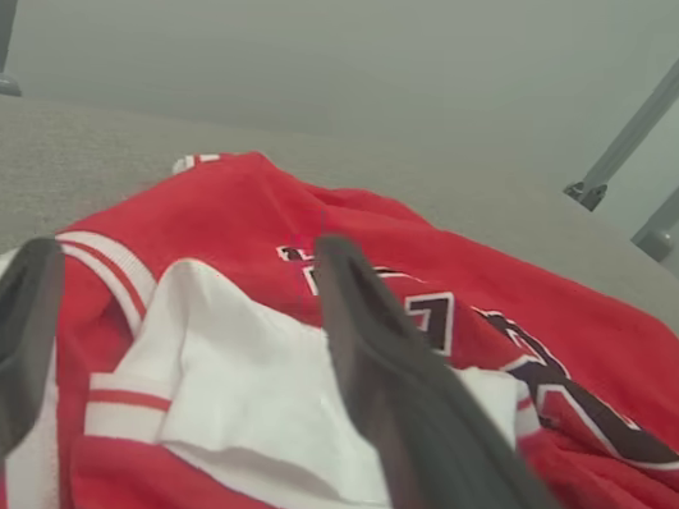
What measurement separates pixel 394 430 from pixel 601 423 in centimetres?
21.8

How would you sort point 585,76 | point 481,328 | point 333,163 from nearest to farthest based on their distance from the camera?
point 481,328 < point 333,163 < point 585,76

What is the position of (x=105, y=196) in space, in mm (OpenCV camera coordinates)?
(-110, -27, 282)

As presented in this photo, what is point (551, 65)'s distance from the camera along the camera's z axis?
3.075ft

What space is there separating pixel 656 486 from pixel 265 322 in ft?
0.582

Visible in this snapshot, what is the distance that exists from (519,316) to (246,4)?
0.474 metres

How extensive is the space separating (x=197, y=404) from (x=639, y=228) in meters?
1.080

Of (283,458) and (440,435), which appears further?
(283,458)

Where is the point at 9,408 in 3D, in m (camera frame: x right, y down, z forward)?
(-0.041, 0.020, 0.074)

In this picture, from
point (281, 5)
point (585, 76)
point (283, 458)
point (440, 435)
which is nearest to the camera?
point (440, 435)

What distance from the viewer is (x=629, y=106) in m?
1.076

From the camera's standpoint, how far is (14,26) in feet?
1.809

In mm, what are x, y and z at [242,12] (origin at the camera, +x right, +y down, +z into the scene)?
(-103, -263, 659)

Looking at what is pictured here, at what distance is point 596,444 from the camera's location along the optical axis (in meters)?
0.268

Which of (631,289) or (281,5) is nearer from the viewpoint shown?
(631,289)

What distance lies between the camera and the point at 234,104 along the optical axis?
28.99 inches

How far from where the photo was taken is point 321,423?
0.607ft

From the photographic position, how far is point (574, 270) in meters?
0.484

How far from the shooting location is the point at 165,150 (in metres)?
0.355

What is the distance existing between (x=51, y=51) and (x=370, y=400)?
627mm

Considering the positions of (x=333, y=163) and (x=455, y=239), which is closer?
(x=455, y=239)

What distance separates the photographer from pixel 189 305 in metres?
0.186

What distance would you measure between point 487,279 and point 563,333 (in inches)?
1.70
